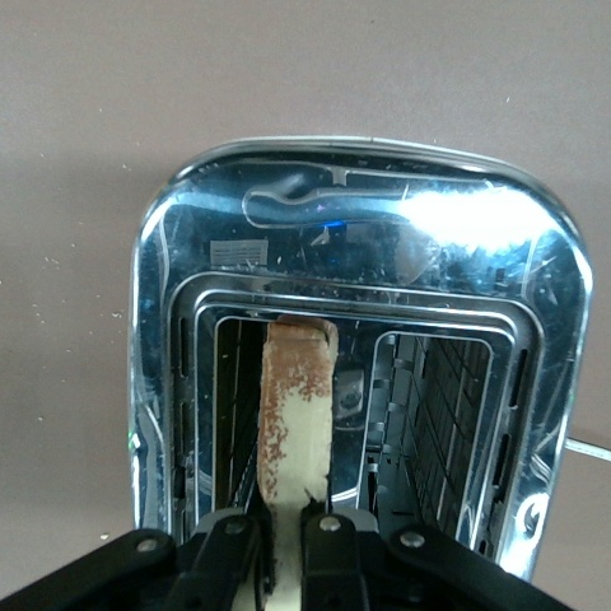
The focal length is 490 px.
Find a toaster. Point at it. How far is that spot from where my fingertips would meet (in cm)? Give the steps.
Where the fingertips would meet: at (293, 486), depth ≈ 16.4 cm
Toaster: at (443, 261), depth ≈ 14.6 cm
Forward = object depth − fingertip depth = 14.6 − 16.4 = -1.8 cm
Right of the fingertips ≈ 4.6 cm
Down from the fingertips ≈ -7.3 cm
Distance = √(forward² + right² + down²) = √((-1.8)² + 4.6² + (-7.3)²) = 8.8 cm
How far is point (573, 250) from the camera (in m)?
0.145
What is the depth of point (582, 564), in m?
0.388
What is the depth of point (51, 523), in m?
0.405
